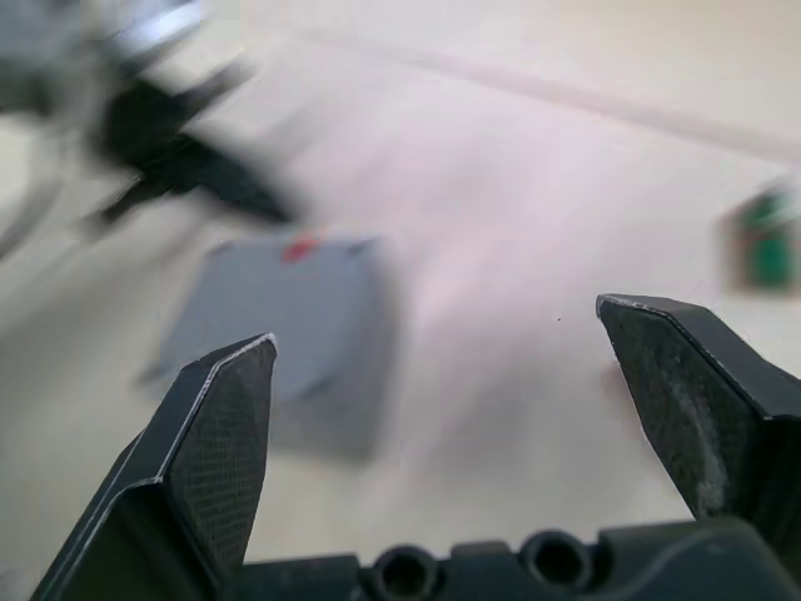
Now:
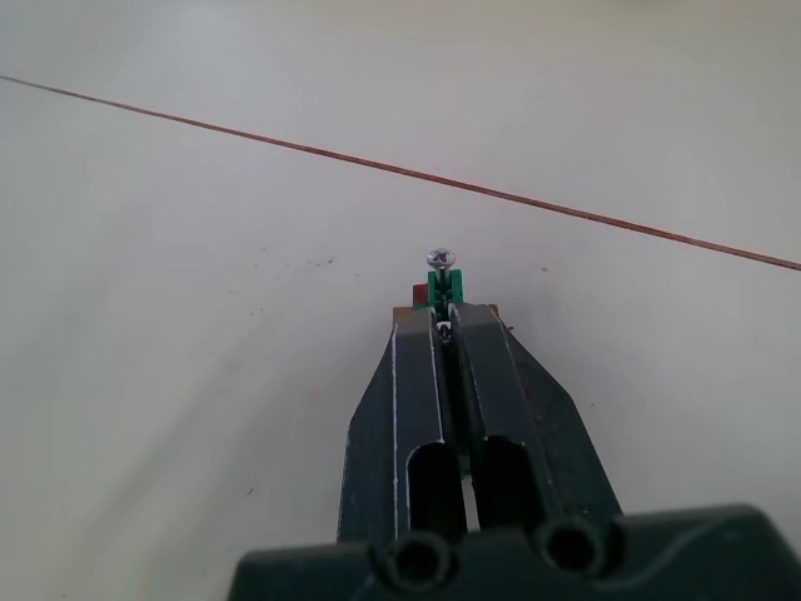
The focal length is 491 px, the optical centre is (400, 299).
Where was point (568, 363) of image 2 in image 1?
out of view
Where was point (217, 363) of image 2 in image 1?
[576, 274]
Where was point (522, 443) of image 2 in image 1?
on the gripper
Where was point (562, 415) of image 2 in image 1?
on the gripper
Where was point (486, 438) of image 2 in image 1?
on the gripper
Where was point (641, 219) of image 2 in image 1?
out of view
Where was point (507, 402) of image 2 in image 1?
on the gripper
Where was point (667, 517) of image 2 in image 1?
on the gripper
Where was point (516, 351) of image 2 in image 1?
on the gripper
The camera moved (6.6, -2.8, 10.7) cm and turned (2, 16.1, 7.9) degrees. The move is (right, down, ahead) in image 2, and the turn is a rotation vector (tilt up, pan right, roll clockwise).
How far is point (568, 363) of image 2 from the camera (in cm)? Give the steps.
In image 1: out of view, so can't triangulate
Depth ≈ 12.2 cm
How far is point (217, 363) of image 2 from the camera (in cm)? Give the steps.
In image 1: (576, 274)
Lens distortion: small
Without the rotation = (576, 274) rotated by (-2, -16.1, -7.9) degrees = (428, 279)
Parallax in x = 428 - 217 = 211 px
Pixels from centre = 428 - 400 = 28 px
Depth = (focal length × move right - pixels from centre × move ahead) / parallax = (491 × 6.6 - 28 × 10.7) / 211 = (3240.6 - 299.6) / 211 = 2941 / 211 = 13.9 cm
